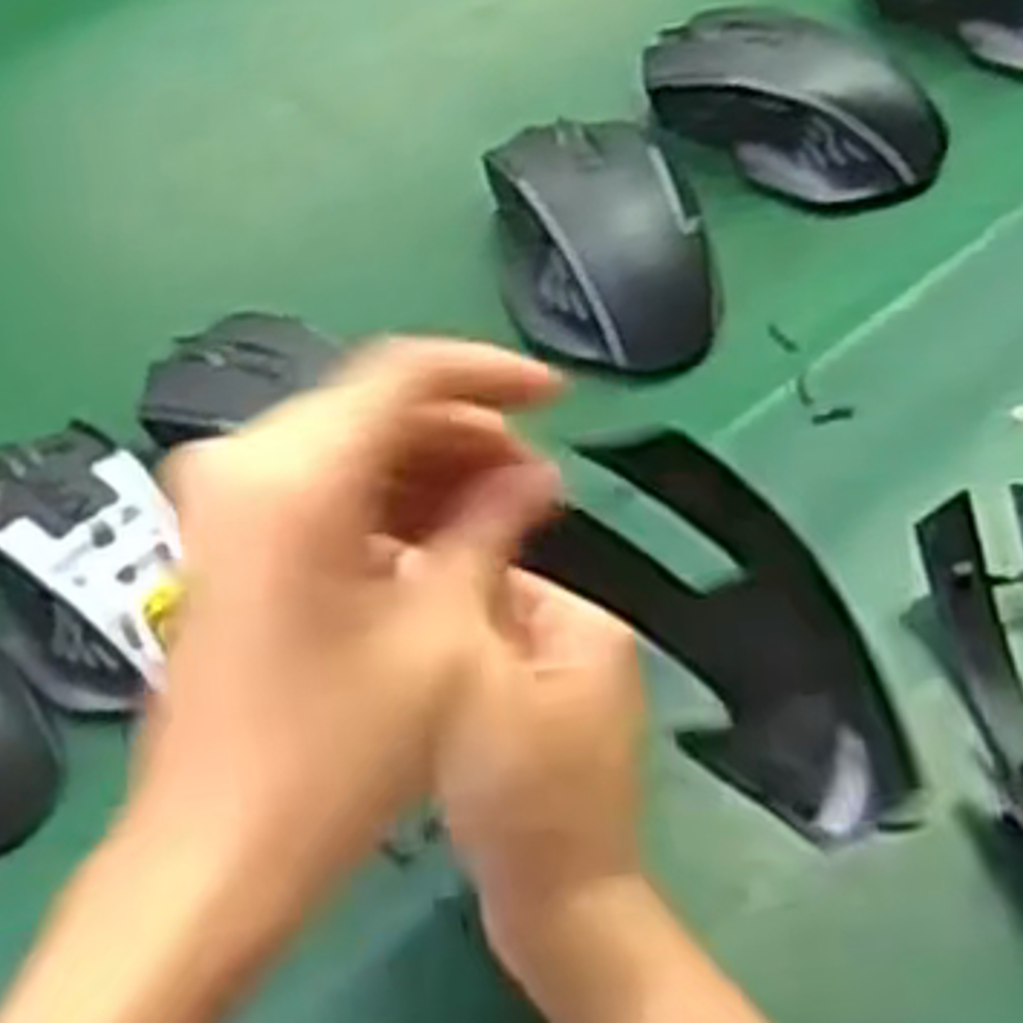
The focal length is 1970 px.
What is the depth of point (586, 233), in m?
0.682
